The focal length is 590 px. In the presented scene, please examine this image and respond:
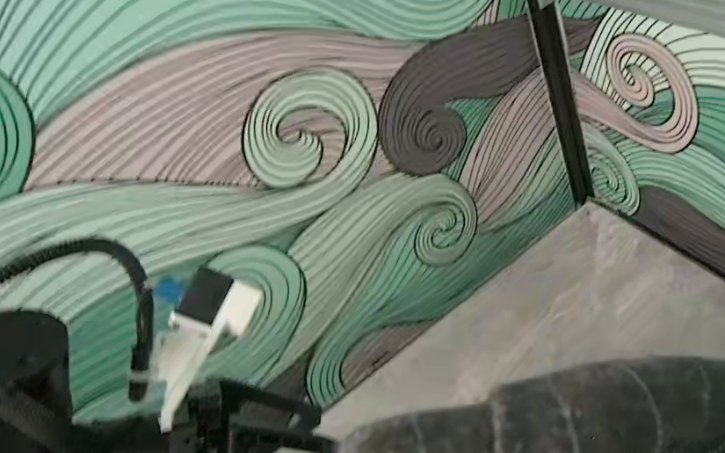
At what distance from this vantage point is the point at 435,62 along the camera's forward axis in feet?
2.753

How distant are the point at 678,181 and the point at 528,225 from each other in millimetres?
339

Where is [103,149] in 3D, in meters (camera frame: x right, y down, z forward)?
(-0.263, -0.084, 0.725)

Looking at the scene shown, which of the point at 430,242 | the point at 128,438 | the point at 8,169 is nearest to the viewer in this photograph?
the point at 128,438

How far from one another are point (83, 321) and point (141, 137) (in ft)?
0.656

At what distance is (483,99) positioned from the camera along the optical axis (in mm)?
898

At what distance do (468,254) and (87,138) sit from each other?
564 mm

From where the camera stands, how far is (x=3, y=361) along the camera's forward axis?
1.253ft

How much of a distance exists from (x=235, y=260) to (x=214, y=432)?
1.432 ft

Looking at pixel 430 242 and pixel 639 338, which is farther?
pixel 430 242

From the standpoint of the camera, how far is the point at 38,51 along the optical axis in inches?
26.22

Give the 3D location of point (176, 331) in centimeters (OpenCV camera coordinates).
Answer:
(-11.1, 5.9, 43.8)

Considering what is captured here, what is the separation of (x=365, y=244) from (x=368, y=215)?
4.4 centimetres

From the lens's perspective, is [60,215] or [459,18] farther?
[459,18]

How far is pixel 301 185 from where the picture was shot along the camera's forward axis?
0.838 meters

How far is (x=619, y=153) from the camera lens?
0.820 m

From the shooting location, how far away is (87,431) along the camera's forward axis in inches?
16.55

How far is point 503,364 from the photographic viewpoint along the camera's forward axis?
82.2 cm

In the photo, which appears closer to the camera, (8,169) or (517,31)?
(8,169)

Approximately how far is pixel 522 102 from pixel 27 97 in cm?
63.5

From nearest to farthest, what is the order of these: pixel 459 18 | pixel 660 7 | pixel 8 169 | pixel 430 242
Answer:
pixel 660 7 < pixel 8 169 < pixel 459 18 < pixel 430 242

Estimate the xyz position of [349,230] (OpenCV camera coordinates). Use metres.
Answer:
(-0.009, 0.003, 0.899)

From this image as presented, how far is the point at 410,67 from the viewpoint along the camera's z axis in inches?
32.57
